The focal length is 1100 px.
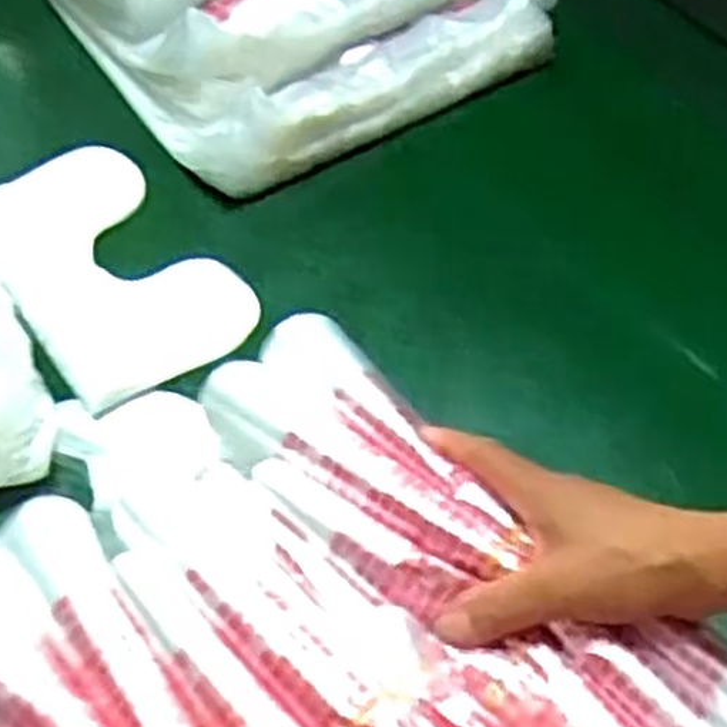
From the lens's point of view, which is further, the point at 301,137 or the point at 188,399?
the point at 301,137

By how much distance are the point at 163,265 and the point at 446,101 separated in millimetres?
240

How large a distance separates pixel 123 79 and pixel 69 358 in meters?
0.23

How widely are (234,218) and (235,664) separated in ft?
1.10

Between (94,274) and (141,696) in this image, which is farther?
(94,274)

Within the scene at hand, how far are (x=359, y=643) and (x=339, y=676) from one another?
0.062 ft

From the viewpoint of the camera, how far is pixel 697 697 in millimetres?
456

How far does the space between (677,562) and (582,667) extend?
0.208ft

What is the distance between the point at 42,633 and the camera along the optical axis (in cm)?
46.8

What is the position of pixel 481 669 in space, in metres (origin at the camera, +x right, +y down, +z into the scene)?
(0.049, 0.128, 0.472)

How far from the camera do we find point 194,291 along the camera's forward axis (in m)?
0.66

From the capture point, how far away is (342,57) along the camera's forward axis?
0.76 meters

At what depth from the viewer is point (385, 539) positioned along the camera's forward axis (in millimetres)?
492

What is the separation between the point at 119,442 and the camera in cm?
60.1

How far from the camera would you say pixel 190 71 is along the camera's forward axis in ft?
2.32

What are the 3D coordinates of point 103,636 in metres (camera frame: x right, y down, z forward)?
(-0.107, 0.112, 0.460)

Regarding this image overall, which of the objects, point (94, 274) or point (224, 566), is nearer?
point (224, 566)

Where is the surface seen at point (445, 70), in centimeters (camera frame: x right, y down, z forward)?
(5.7, -20.4, 75.5)

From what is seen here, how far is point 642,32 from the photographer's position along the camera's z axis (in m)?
0.77

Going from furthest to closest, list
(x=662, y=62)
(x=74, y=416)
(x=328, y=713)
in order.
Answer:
1. (x=662, y=62)
2. (x=74, y=416)
3. (x=328, y=713)

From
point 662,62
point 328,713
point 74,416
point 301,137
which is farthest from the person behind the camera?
point 662,62

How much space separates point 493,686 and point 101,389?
28.6 cm

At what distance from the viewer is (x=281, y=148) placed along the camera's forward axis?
709 mm
